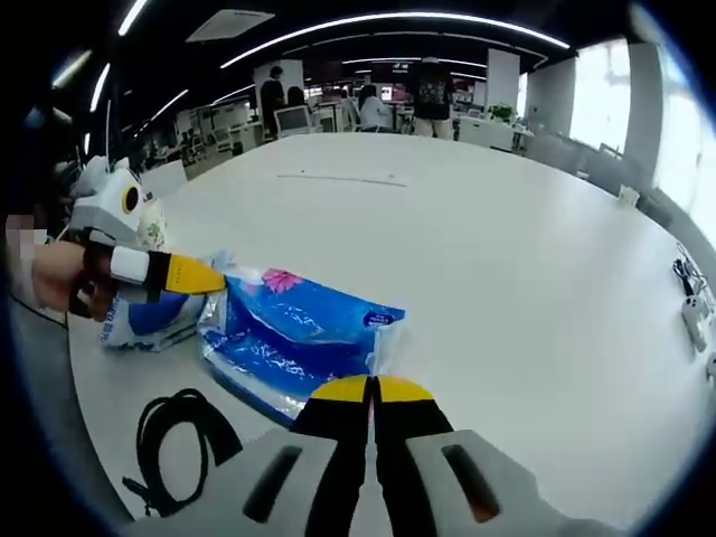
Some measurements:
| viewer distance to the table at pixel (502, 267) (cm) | 22.2 |
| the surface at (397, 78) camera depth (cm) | 236.6 |
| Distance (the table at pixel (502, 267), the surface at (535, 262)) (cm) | 5.4 |
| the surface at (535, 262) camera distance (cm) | 22.8 |
